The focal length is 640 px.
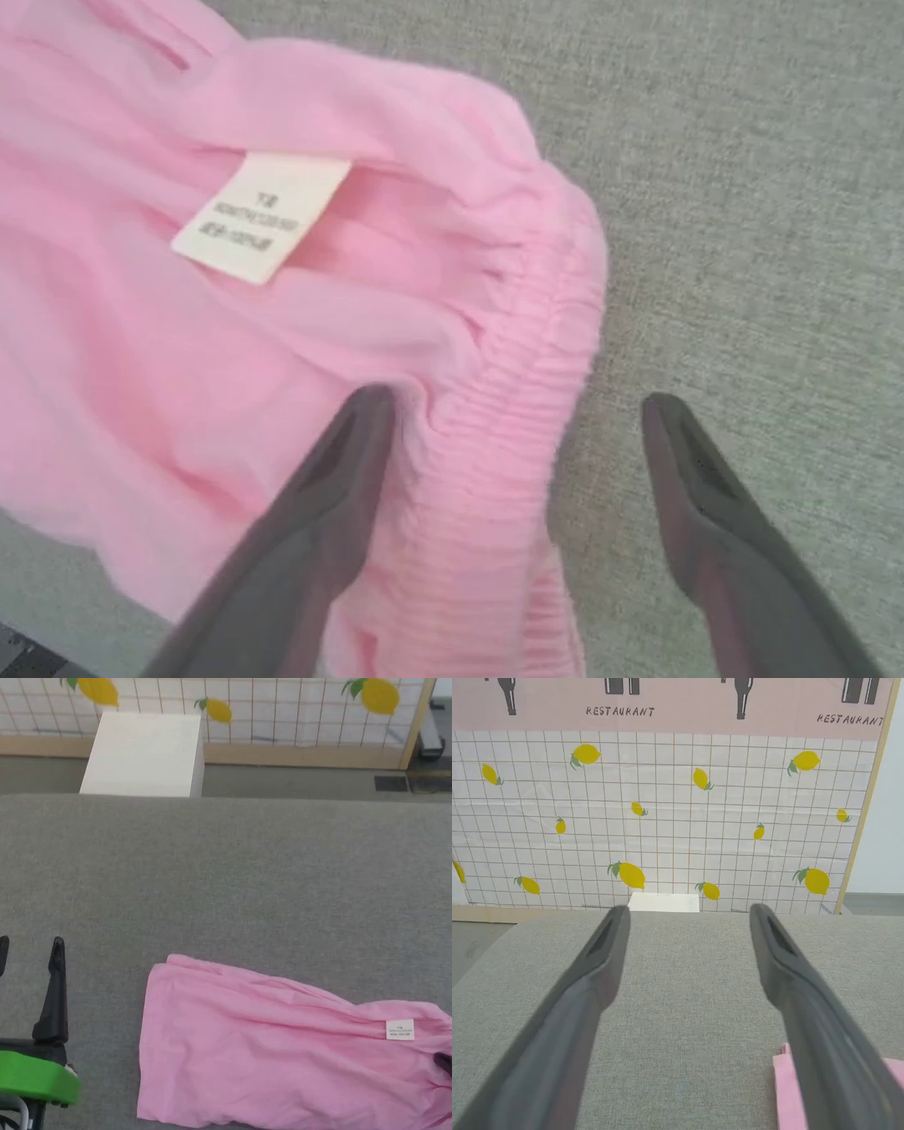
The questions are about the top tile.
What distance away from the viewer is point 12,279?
0.17 meters

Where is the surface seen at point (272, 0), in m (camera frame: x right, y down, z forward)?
(-0.044, -0.083, 0.158)

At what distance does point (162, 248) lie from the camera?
15.1 centimetres

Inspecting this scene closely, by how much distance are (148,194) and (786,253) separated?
5.62 inches

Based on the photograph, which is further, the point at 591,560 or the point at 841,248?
the point at 591,560

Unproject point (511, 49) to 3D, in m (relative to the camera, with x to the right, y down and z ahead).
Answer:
(0.013, -0.064, 0.140)

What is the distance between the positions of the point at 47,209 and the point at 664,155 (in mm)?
151

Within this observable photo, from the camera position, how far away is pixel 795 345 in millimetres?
125

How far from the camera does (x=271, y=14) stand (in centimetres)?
15.8

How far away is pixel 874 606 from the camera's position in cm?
12.2

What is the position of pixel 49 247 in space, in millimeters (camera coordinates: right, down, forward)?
(-101, -23, 163)

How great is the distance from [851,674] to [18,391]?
182 mm

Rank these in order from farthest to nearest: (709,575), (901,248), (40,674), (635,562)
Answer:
(40,674)
(635,562)
(901,248)
(709,575)

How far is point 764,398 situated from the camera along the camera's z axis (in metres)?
0.13

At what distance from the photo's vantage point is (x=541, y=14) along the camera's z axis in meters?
0.14

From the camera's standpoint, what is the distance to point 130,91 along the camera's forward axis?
15.8 centimetres

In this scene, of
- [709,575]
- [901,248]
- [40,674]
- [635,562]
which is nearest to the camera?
[709,575]

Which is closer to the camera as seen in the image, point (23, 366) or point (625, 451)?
point (625, 451)

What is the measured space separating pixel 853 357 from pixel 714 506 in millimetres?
64

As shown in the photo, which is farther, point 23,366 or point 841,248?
point 23,366

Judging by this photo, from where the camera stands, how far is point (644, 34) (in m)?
0.13

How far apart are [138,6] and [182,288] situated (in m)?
0.08

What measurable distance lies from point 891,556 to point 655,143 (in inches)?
3.84
